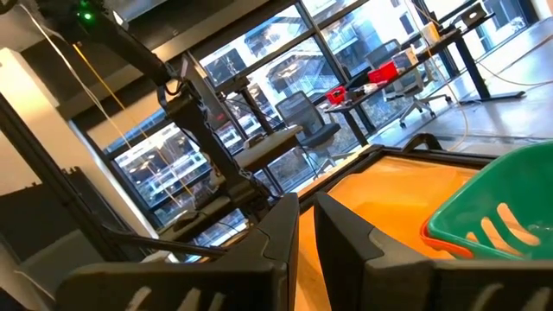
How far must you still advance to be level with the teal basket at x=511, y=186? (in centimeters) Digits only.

17.9

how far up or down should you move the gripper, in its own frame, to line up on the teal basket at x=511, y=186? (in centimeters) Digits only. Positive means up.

-8.4

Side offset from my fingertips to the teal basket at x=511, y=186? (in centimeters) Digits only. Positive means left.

-24.4

